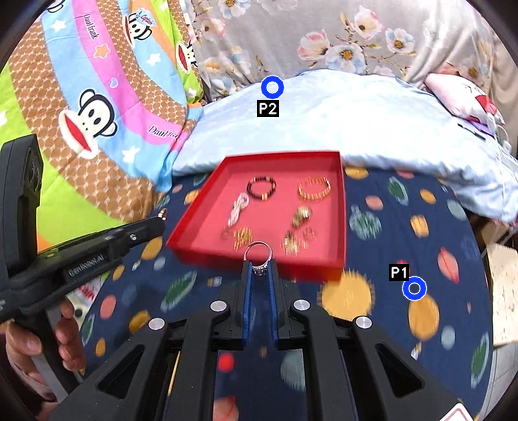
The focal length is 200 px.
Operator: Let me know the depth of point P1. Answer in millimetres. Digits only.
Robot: 184
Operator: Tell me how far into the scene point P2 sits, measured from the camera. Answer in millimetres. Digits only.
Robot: 865
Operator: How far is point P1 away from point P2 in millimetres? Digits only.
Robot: 1025
